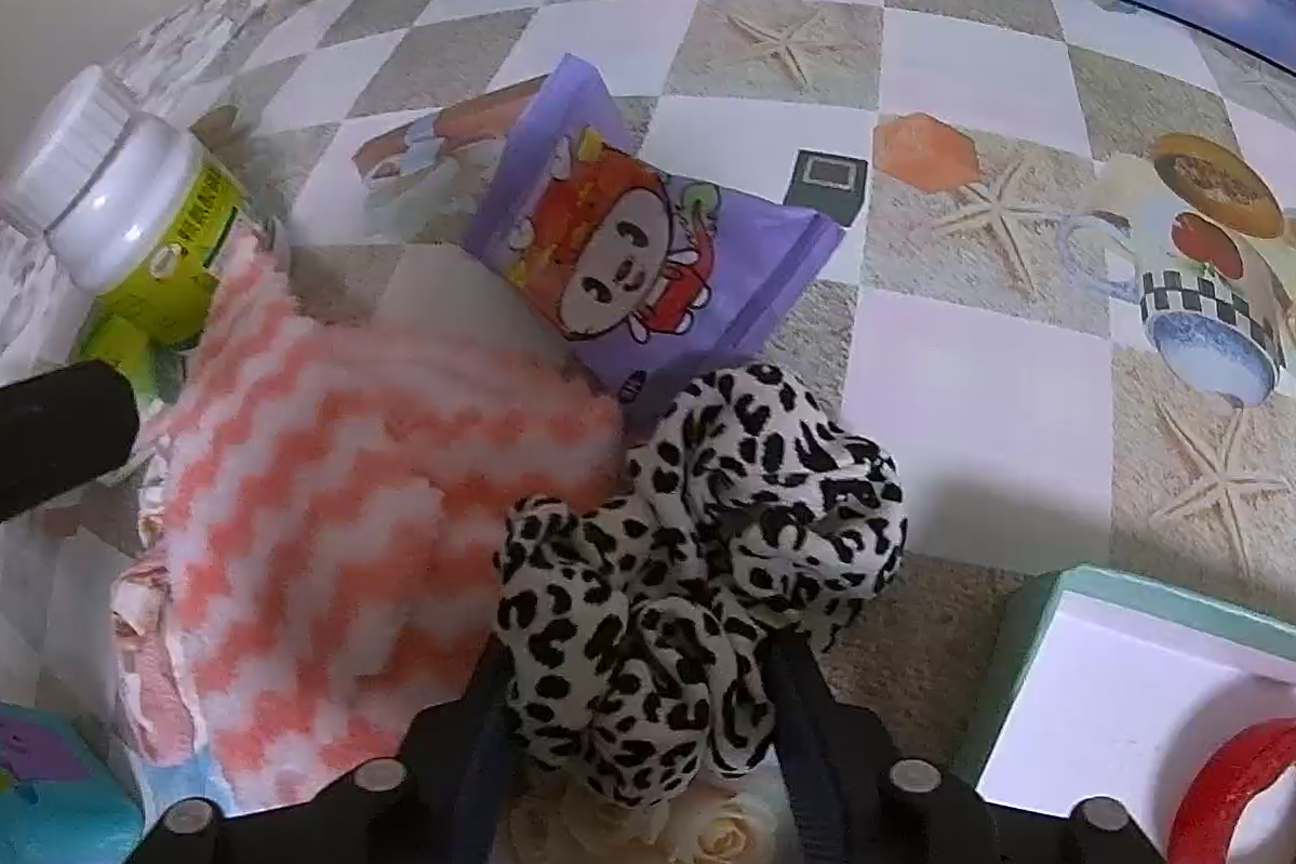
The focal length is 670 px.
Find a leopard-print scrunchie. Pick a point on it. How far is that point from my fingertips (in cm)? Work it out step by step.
Where the fingertips would meet: at (643, 656), depth ≈ 12.9 cm
Leopard-print scrunchie: at (762, 520), depth ≈ 11.3 cm
Ahead = object depth - fingertip depth = 11.3 - 12.9 = -1.6 cm
Right of the fingertips ≈ 2.0 cm
Down from the fingertips ≈ -2.8 cm
Distance = √(ahead² + right² + down²) = √((-1.6)² + 2.0² + (-2.8)²) = 3.8 cm
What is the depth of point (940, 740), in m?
0.115
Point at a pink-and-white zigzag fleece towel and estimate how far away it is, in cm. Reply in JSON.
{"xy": [317, 588], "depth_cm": 11.1}
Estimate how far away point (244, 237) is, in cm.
15.6
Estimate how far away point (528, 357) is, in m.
0.161
